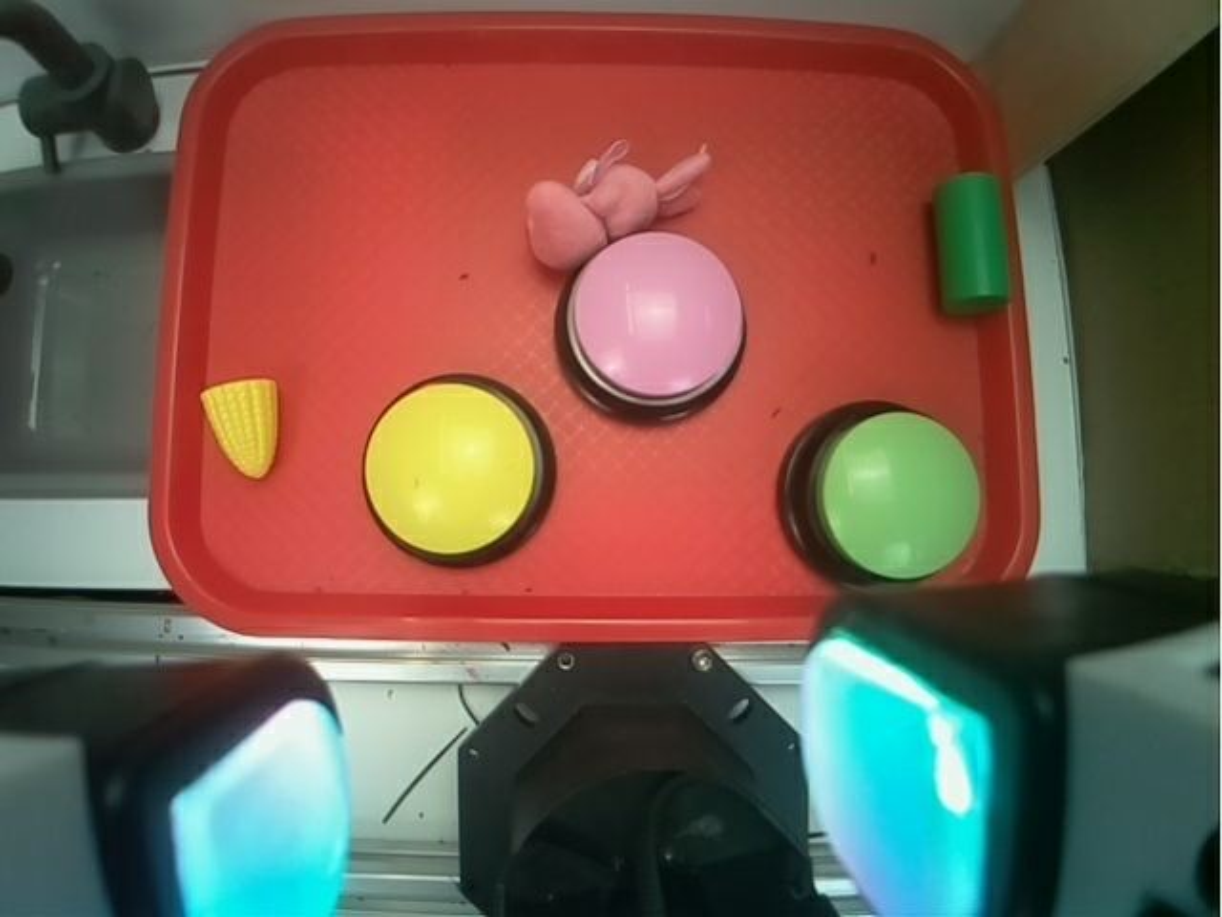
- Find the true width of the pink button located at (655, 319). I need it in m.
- 0.073 m
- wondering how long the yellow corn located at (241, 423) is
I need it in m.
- 0.039 m
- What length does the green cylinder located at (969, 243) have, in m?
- 0.065 m
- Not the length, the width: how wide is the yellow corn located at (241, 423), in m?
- 0.028 m
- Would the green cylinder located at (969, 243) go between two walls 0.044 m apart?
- yep
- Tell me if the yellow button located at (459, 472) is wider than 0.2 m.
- nope
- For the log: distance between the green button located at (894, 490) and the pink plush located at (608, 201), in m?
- 0.168 m
